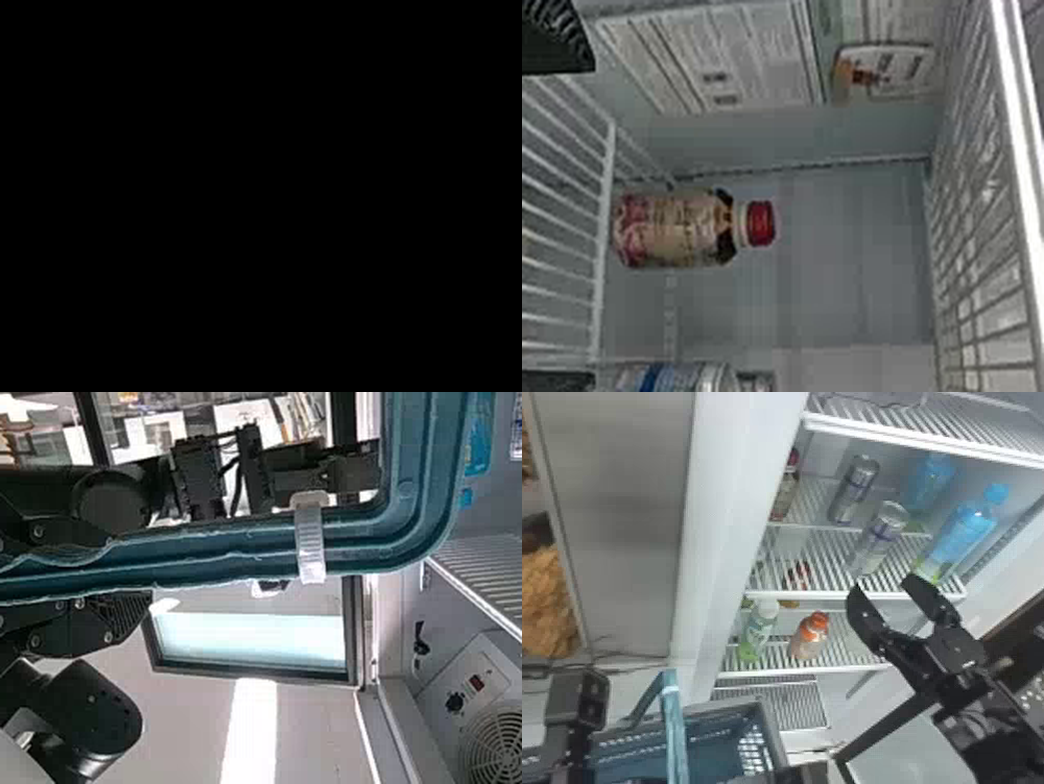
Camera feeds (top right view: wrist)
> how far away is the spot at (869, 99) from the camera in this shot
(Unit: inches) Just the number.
17.4
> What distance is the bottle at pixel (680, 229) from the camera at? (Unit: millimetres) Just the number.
423
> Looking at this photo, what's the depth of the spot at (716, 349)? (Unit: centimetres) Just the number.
55.9
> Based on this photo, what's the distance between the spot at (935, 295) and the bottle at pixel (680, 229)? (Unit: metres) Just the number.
0.266
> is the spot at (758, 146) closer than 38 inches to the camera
Yes
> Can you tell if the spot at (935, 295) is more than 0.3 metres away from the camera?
Yes
